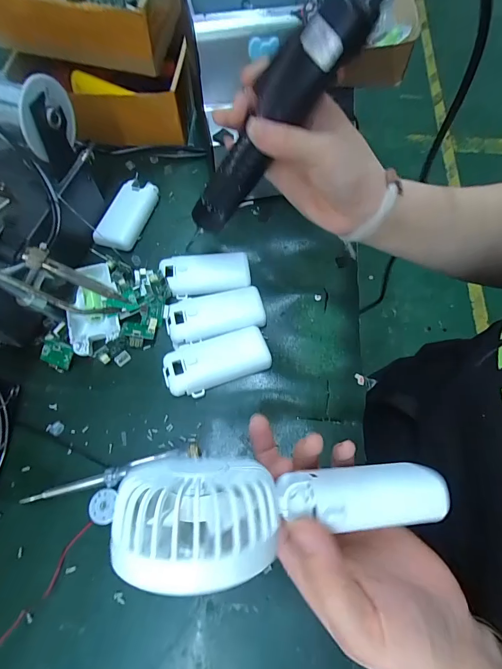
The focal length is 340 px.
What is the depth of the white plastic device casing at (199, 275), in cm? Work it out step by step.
Edge pixels: (161, 274), (249, 263)
Physical span ~ 9.1 cm
Span in pixels = sqrt((249 - 161)**2 + (274 - 263)**2) = 89 px
Distance = focal length * physical span / span in pixels = 340 * 9.1 / 89 = 34.8 cm
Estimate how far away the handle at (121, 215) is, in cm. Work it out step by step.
Edge pixels: (148, 182), (108, 248)
Physical span ~ 8.7 cm
Span in pixels = sqrt((148 - 108)**2 + (248 - 182)**2) = 77 px
Distance = focal length * physical span / span in pixels = 340 * 8.7 / 77 = 38.4 cm
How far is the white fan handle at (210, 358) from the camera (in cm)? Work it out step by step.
Edge pixels: (165, 382), (265, 341)
Physical span ~ 9.9 cm
Span in pixels = sqrt((265 - 165)**2 + (382 - 341)**2) = 108 px
Distance = focal length * physical span / span in pixels = 340 * 9.9 / 108 = 31.2 cm
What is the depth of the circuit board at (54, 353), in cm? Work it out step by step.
Edge pixels: (41, 350), (72, 359)
Physical span ~ 3.0 cm
Span in pixels = sqrt((72 - 41)**2 + (359 - 350)**2) = 32 px
Distance = focal length * physical span / span in pixels = 340 * 3.0 / 32 = 31.9 cm
